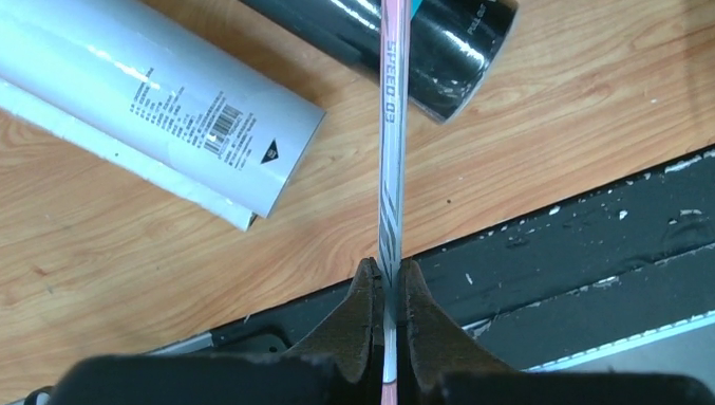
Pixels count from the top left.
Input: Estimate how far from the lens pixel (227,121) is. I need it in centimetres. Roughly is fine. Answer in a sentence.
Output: The camera is separated from pixel (227,121) by 21 cm.
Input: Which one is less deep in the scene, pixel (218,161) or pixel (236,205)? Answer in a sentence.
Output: The nearer to the camera, of pixel (218,161) and pixel (236,205), is pixel (218,161).
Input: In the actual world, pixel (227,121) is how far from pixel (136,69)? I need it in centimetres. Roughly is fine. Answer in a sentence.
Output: The segment joining pixel (227,121) and pixel (136,69) has a length of 4 cm.
